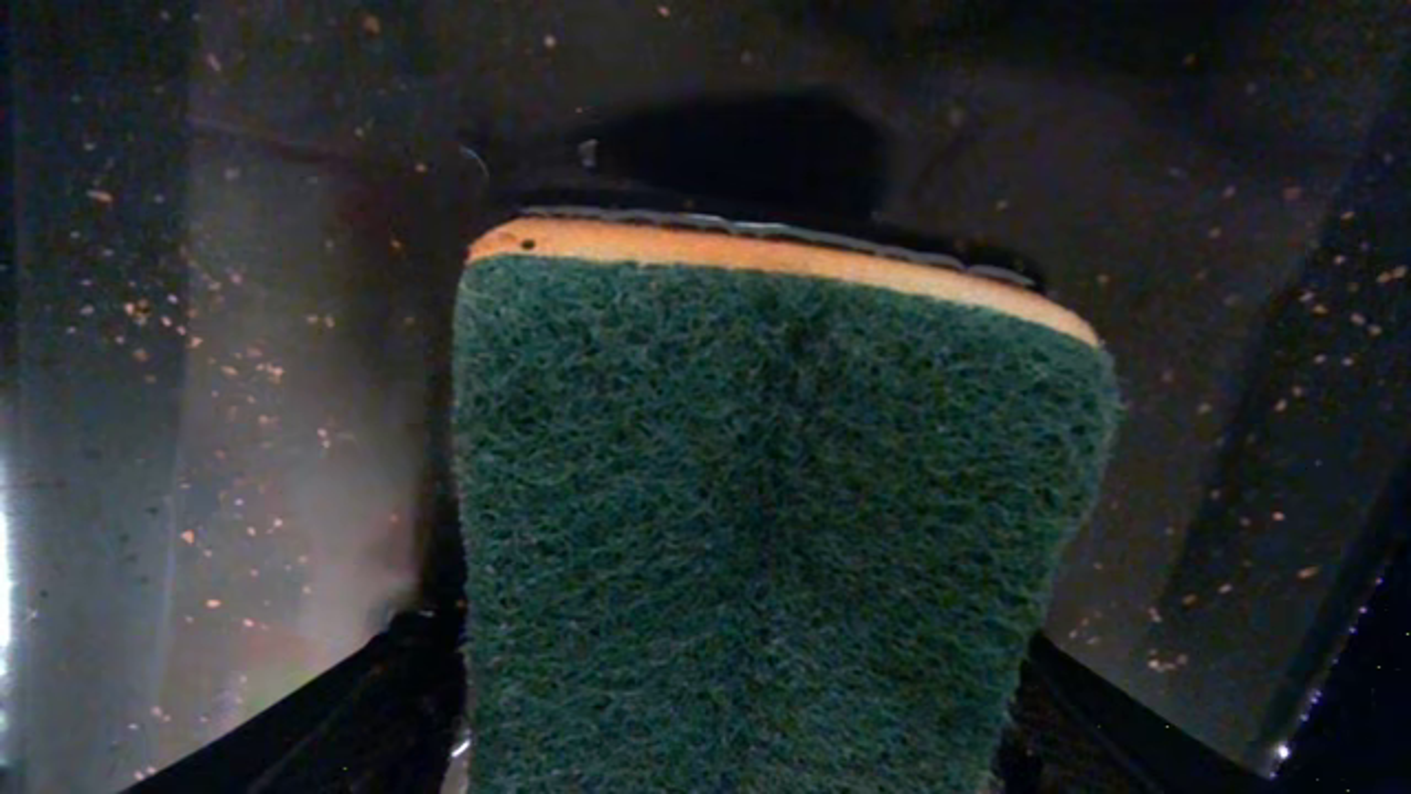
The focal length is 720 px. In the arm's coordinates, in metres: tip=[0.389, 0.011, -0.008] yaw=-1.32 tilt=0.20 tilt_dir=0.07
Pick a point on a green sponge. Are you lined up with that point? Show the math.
Green sponge: pixel (770, 530)
Where the gripper would land: (704, 652)
Offset right in the image ~ 0.006 m
Offset up in the image ~ 0.024 m
Image right, in the arm's axes = (cos(yaw), sin(yaw)) = (cos(-1.32), sin(-1.32)) = (0.248, -0.969)
Image up, in the arm's axes = (-sin(yaw), cos(yaw)) = (0.969, 0.248)
Move = offset right * image right + offset up * image up = 0.006 * (0.248, -0.969) + 0.024 * (0.969, 0.248) = (0.025, 0.000) m
New position = tip + move = (0.389, 0.011) + (0.025, 0.000) = (0.414, 0.011) m
Distance to move = sqrt(0.025**2 + 0.000**2) = 0.025 m
Lined up (within 0.02 m)? 0.025 >= 0.02, so no
